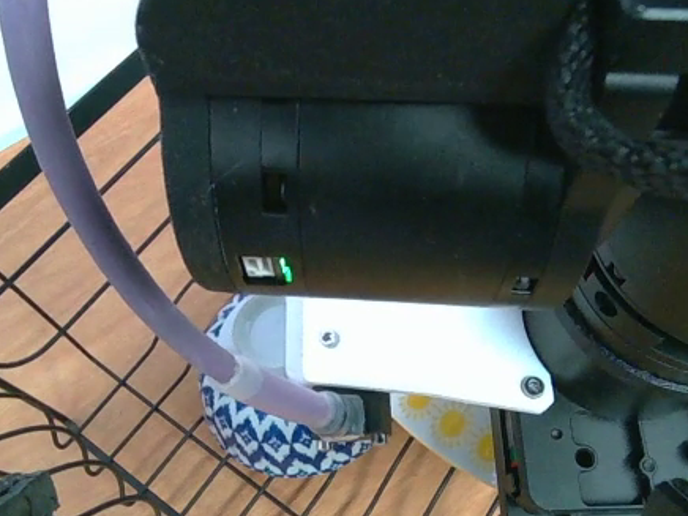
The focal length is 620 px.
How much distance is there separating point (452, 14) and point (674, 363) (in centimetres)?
9.4

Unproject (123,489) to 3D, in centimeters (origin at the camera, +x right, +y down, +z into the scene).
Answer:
(-12.5, 13.2, 34.1)

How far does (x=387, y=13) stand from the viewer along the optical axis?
0.221ft

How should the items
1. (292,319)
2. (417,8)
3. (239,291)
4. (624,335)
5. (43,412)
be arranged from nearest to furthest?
(417,8) → (239,291) → (624,335) → (292,319) → (43,412)

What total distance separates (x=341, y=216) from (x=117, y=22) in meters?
0.511

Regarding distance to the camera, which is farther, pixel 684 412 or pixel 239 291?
pixel 684 412

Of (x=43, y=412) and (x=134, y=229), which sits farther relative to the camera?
(x=134, y=229)

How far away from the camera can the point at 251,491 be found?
338mm

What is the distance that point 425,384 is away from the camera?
16.6 centimetres

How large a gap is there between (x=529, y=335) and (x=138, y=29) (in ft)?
0.423

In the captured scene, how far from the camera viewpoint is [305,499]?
13.16 inches

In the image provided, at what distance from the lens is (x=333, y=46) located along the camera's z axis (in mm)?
71

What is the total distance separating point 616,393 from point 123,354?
31.5 cm

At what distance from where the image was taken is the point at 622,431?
16.4cm

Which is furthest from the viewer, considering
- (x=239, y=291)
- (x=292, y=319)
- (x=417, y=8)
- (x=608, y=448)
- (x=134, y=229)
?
(x=134, y=229)

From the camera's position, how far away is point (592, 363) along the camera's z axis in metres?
0.144

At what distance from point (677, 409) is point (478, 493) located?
0.650 feet

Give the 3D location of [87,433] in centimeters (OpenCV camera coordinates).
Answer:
(-15.3, 10.5, 36.1)

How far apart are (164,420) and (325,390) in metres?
0.217

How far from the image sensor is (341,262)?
0.299 ft

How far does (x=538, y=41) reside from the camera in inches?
2.70

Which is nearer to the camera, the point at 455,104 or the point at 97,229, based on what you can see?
the point at 455,104

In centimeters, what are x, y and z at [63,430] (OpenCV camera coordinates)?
(-16.8, 10.3, 36.3)
